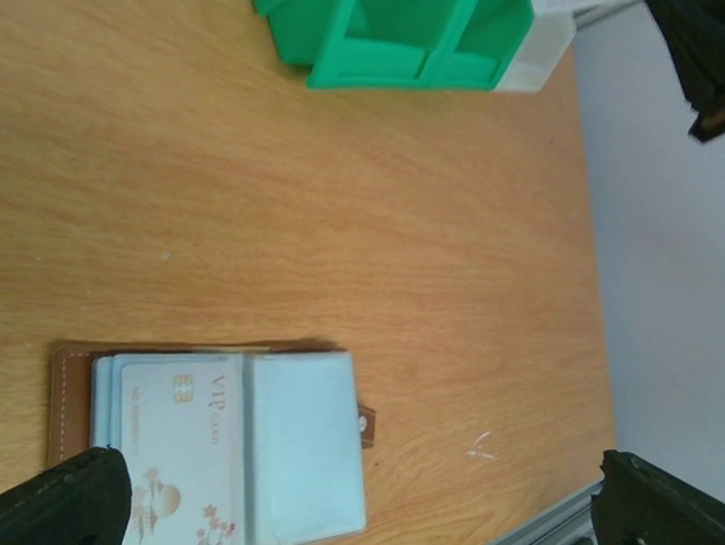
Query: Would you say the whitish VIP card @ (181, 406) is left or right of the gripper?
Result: left
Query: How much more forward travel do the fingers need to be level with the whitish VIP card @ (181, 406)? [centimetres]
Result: The whitish VIP card @ (181, 406) is 10.0 cm ahead.
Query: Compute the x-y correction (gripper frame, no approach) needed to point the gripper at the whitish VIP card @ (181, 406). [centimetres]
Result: To center the whitish VIP card @ (181, 406) on the tool axis, the gripper moves 7.8 cm left and 6.2 cm down.
